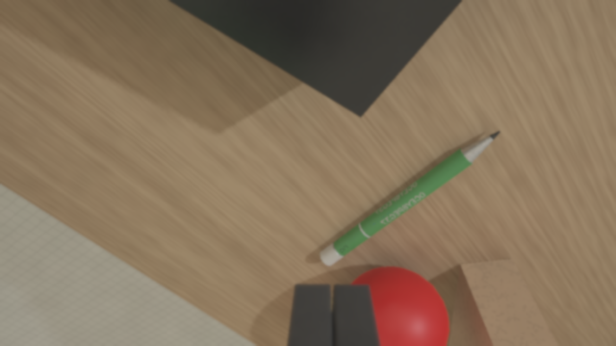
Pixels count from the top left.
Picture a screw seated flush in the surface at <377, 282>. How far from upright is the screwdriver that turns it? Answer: 79°
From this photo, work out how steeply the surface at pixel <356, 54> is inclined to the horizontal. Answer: 0°
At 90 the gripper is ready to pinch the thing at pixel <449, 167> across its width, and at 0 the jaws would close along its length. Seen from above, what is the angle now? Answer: 46°
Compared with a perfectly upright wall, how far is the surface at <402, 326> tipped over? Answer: 39°
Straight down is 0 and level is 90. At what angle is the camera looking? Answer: 38°
